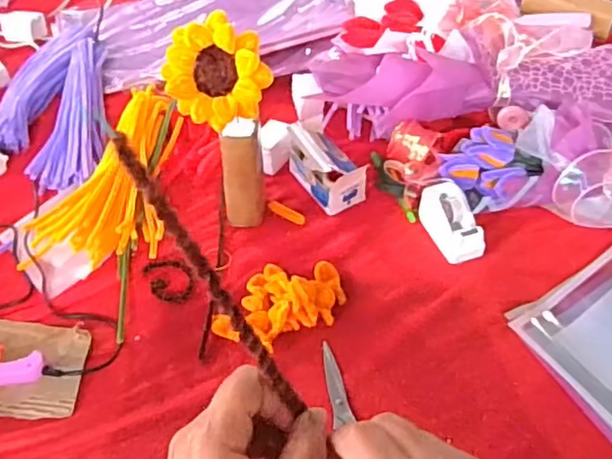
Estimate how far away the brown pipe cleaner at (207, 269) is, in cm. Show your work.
Edge pixels: (112, 132), (300, 414)
Physical size: about 16.3 cm
Apparent size = sqrt((300 - 112)^2 + (414 - 132)^2) = 339 px
Focal length: about 620 px
Distance = focal length * physical size / apparent size = 620 * 16.3 / 339 = 29.8 cm
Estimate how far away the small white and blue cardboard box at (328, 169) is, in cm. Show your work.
Edge pixels: (290, 125), (358, 204)
Physical size: about 13.9 cm
Apparent size = sqrt((358 - 290)^2 + (204 - 125)^2) = 104 px
Distance = focal length * physical size / apparent size = 620 * 13.9 / 104 = 82.9 cm
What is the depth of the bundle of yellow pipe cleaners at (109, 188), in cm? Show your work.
Edge pixels: (167, 96), (37, 257)
Physical size: about 27.3 cm
Apparent size = sqrt((167 - 37)^2 + (257 - 96)^2) = 207 px
Distance = focal length * physical size / apparent size = 620 * 27.3 / 207 = 81.8 cm
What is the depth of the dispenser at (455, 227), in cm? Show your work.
Edge pixels: (429, 185), (469, 260)
Physical size: about 10.9 cm
Apparent size = sqrt((469 - 429)^2 + (260 - 185)^2) = 85 px
Distance = focal length * physical size / apparent size = 620 * 10.9 / 85 = 79.5 cm
